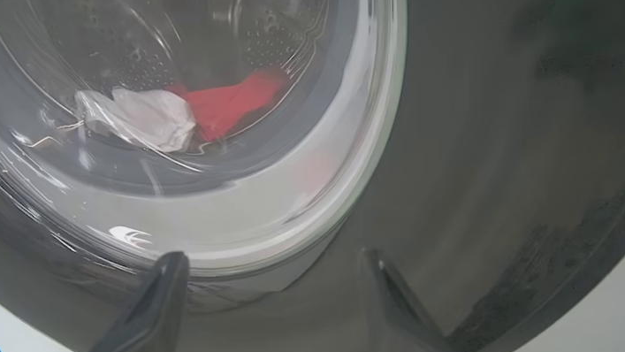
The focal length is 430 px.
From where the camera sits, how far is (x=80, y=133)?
15.94 inches

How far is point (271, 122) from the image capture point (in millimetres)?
431

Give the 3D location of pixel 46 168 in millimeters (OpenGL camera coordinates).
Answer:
(-240, 8, -373)

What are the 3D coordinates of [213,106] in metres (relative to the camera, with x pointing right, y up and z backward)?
(-0.101, 0.070, -0.447)

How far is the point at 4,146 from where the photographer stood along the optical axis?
347mm

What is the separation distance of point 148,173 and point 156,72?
0.10 m

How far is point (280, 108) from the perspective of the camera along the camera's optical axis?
0.43 meters

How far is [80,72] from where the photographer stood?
39.8cm

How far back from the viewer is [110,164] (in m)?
0.41

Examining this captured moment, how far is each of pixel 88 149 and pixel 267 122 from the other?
6.88 inches

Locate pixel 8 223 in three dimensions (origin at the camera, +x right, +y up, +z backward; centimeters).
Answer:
(-25.4, -3.9, -33.7)

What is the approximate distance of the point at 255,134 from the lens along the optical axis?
434 millimetres

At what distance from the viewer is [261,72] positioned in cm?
43.5

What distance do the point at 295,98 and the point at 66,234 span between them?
237 millimetres

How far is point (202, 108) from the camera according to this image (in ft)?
1.47
